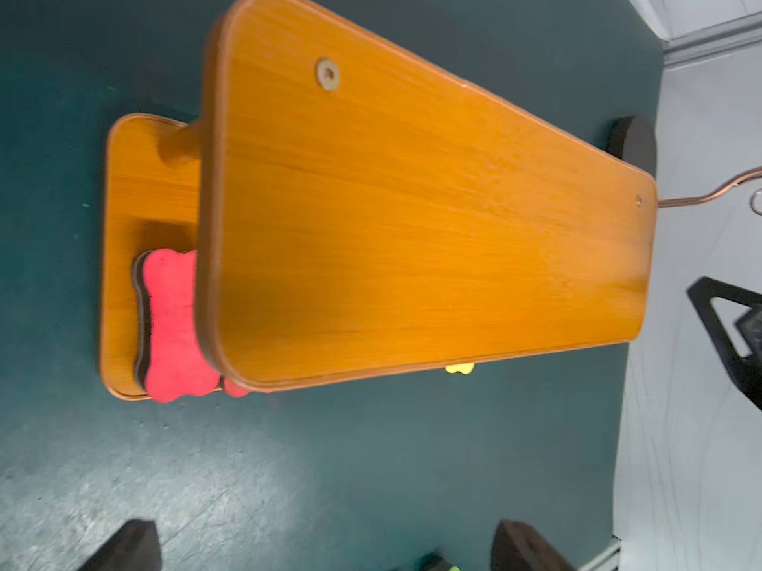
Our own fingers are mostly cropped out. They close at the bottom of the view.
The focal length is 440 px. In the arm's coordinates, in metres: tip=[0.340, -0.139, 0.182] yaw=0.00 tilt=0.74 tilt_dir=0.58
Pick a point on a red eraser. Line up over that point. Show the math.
Red eraser: pixel (173, 321)
Spot straight below the gripper: (144, 393)
Offset right in the image ≈ 0.014 m
Offset up in the image ≈ 0.031 m
Image right, in the arm's axes = (cos(yaw), sin(yaw)) = (cos(0.00), sin(0.00)) = (1.000, 0.000)
Image up, in the arm's axes = (-sin(yaw), cos(yaw)) = (0.000, 1.000)
Move = offset right × image right + offset up × image up = 0.014 × (1.000, 0.000) + 0.031 × (0.000, 1.000) = (0.014, 0.031) m
New position = tip + move = (0.340, -0.139) + (0.014, 0.031) = (0.354, -0.108) m
Distance to move = √(0.014² + 0.031²) = 0.034 m
Lined up before moving (within 0.02 m)? 0.034 ≥ 0.02, so no
